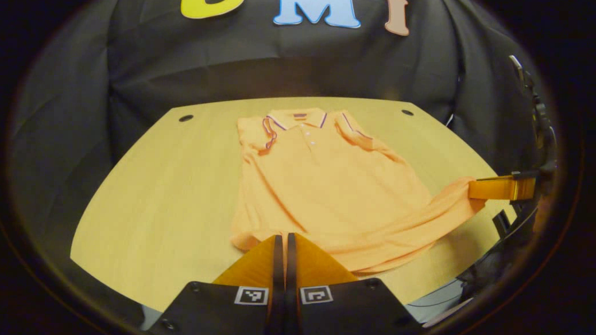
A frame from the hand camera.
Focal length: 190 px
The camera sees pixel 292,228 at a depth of 10 in.
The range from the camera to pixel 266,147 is 16 in.
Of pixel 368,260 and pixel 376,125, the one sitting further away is pixel 376,125.
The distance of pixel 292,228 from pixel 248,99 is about 26 in.
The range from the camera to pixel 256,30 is 20 in.
